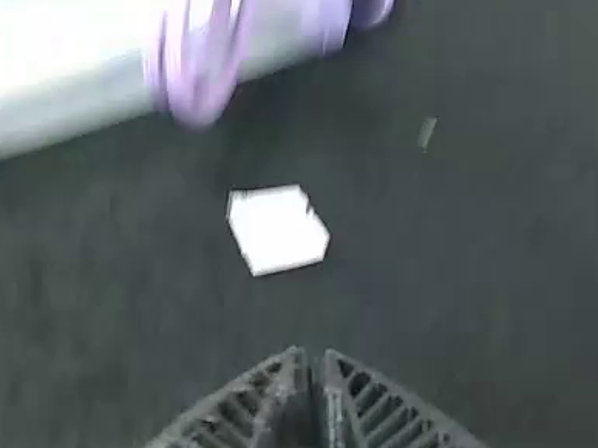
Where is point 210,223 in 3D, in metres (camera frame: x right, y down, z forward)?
(-0.027, 0.000, 0.216)

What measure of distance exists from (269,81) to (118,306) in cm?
9.1

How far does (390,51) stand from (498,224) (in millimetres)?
75

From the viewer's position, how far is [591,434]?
0.196 meters

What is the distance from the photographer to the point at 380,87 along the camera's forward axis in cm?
24.4

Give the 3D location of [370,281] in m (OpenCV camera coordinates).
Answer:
(0.022, 0.018, 0.211)

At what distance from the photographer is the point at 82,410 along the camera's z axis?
0.190m

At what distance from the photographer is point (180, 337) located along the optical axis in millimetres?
200

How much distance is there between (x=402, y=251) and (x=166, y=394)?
0.267 ft

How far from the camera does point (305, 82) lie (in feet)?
0.794

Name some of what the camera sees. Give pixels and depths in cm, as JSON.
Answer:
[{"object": "small white block", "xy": [277, 229], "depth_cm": 21.7}]

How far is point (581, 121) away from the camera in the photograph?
0.243 metres

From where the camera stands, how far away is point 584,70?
253 millimetres

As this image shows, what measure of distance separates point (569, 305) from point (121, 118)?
0.153m

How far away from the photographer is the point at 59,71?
0.233 meters
